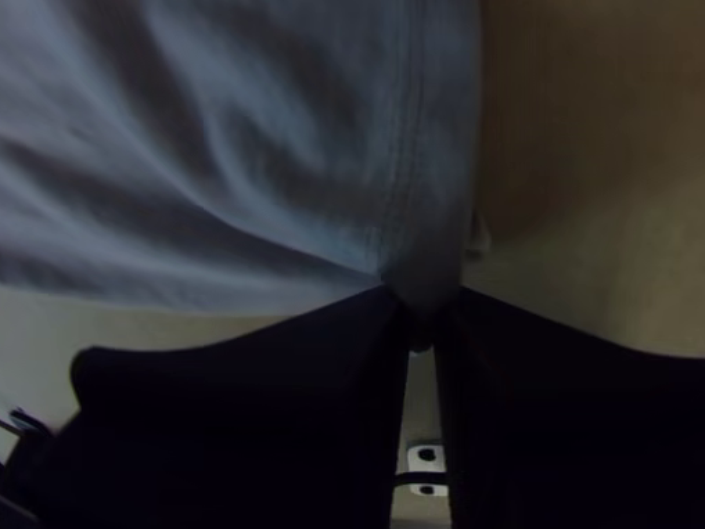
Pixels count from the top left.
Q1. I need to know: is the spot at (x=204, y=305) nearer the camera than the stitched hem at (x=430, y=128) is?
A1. nope

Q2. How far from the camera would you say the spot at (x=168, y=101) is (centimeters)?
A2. That's 11cm.

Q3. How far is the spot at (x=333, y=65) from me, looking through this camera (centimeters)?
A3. It's about 10cm away.

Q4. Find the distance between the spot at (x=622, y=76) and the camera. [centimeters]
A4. The depth is 9cm.

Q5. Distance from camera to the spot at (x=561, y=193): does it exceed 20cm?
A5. nope

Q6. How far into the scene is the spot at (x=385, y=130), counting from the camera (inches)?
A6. Approximately 4in.

